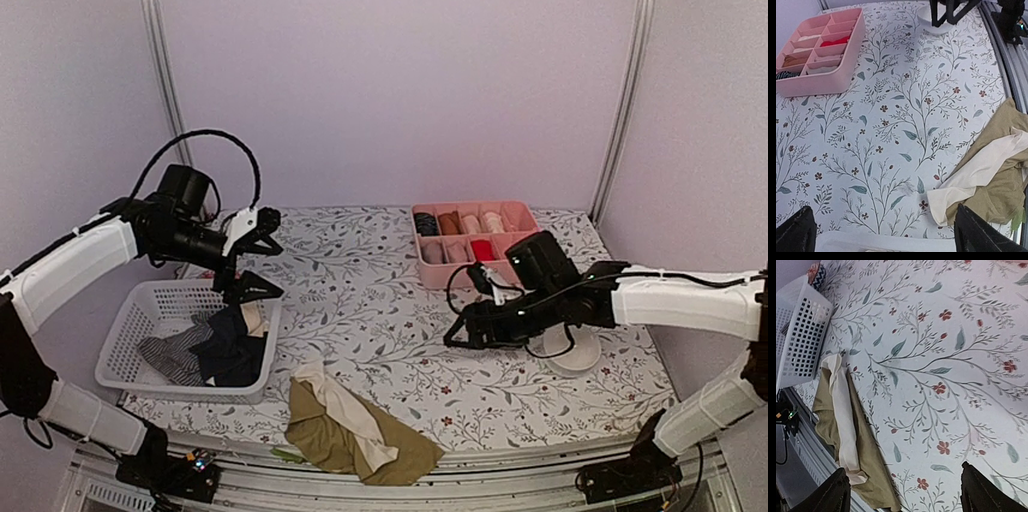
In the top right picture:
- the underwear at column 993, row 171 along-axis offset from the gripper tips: 15.8 centimeters
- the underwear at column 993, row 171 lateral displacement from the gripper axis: right by 19.5 centimeters
